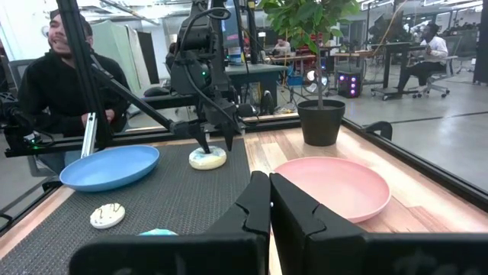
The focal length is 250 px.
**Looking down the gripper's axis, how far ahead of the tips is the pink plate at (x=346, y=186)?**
It's 27.7 centimetres.

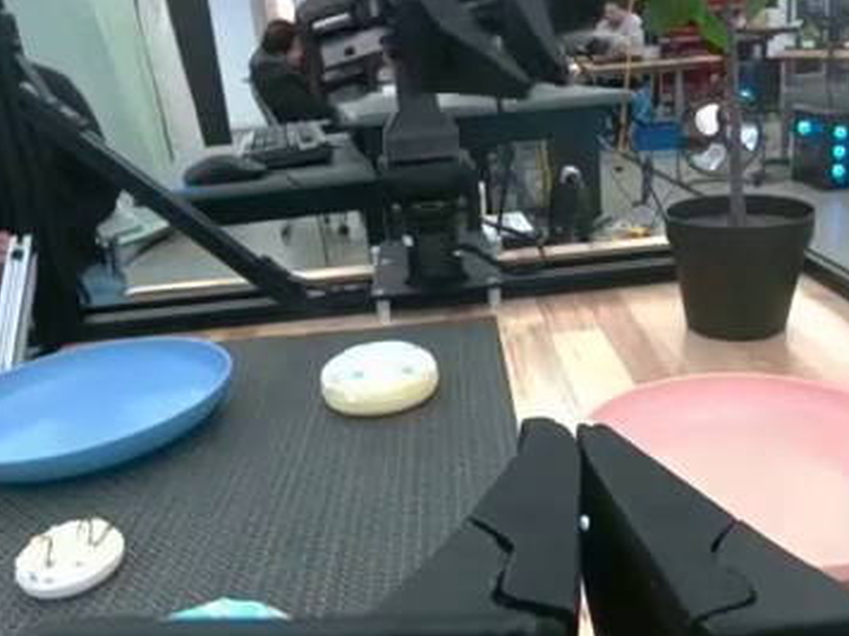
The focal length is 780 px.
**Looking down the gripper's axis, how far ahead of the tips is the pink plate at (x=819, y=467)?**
It's 27.7 centimetres.

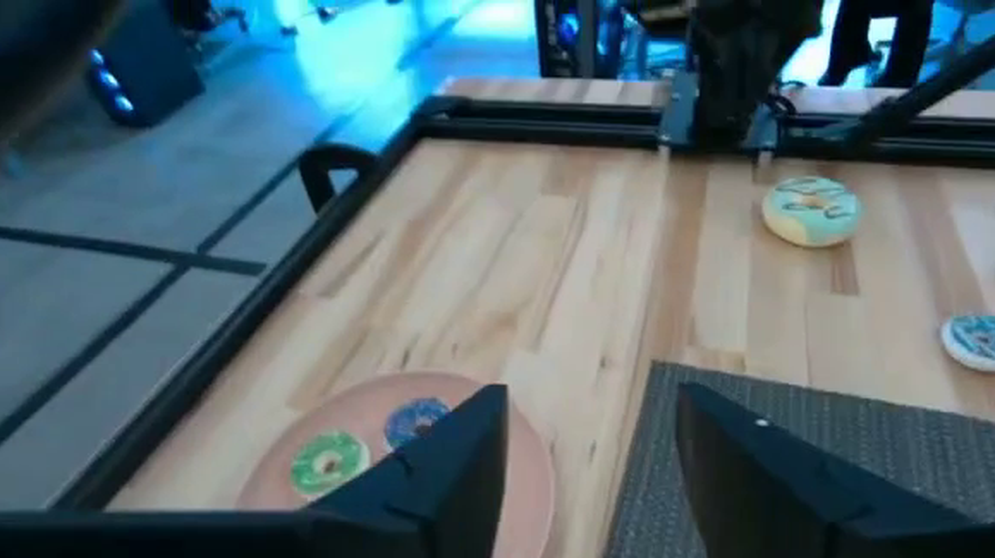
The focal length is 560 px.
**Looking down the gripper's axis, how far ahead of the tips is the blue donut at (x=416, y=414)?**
It's 23.4 centimetres.

